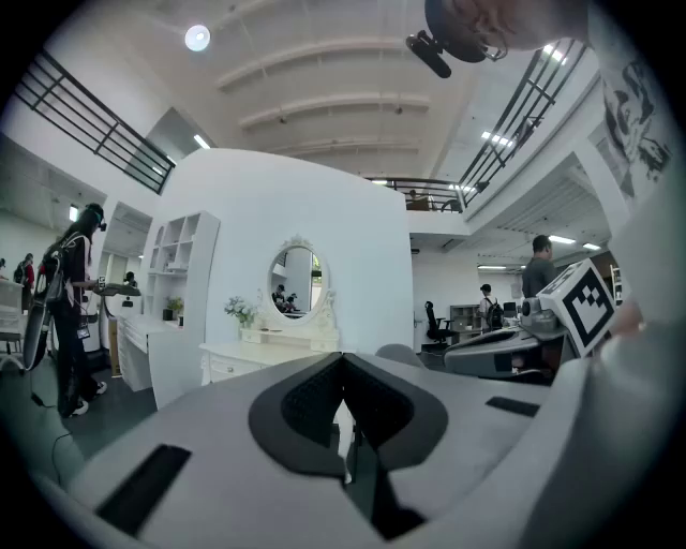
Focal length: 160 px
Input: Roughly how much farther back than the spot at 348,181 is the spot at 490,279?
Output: 2.42 metres
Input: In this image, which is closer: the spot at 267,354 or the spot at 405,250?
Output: the spot at 267,354
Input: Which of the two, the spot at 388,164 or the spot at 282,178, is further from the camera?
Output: the spot at 388,164
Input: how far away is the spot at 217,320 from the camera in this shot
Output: 1.28 metres
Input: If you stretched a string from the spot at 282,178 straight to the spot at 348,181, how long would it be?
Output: 0.68 metres
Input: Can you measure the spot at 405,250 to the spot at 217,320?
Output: 1.80 metres
